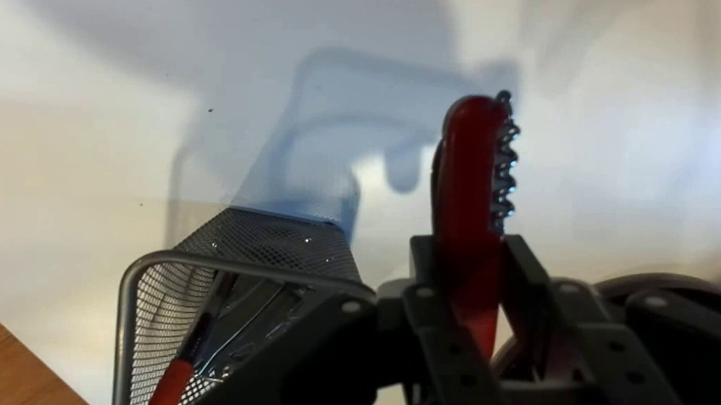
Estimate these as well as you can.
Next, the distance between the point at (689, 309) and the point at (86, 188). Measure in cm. approximately 28.5 cm
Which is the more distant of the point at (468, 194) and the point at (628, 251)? the point at (628, 251)
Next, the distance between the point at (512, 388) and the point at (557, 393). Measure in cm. approximately 0.8 cm
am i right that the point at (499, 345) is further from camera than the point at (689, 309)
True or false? true
